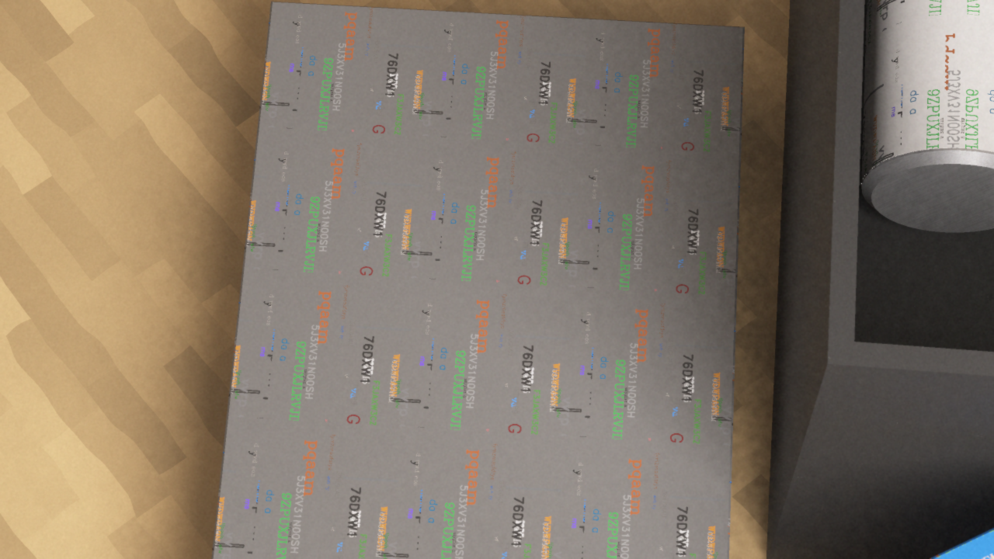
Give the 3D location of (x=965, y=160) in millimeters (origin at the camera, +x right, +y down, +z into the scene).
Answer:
(185, -47, 1076)

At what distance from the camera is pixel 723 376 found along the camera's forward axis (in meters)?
1.059

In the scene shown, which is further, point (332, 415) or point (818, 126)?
point (332, 415)

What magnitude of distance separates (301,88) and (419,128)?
0.052 m

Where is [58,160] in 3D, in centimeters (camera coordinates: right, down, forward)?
(-18.7, -5.1, 115.8)

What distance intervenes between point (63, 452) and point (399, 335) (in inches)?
5.99

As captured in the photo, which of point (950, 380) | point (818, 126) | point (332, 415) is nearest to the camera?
point (950, 380)

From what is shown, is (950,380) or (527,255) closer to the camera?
(950,380)

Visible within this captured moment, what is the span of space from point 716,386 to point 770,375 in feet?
0.223

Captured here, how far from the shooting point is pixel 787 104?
3.803 feet

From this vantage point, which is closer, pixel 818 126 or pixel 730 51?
pixel 818 126

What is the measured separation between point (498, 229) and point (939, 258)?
19.2 centimetres

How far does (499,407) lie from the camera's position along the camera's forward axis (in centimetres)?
105.4

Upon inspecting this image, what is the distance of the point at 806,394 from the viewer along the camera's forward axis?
3.140 feet

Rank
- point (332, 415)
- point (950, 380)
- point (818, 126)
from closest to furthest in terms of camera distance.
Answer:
point (950, 380) → point (818, 126) → point (332, 415)

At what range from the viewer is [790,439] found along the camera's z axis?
1.014m

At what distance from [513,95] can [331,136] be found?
0.076 m

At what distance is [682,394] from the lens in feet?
3.464

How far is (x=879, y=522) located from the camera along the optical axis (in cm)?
103.0

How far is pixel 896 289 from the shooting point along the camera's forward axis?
1.131 metres

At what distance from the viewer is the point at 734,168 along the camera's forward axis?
1.094 metres

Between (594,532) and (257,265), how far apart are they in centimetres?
17.2

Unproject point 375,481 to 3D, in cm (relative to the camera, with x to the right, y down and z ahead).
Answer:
(-4.7, 7.8, 104.2)
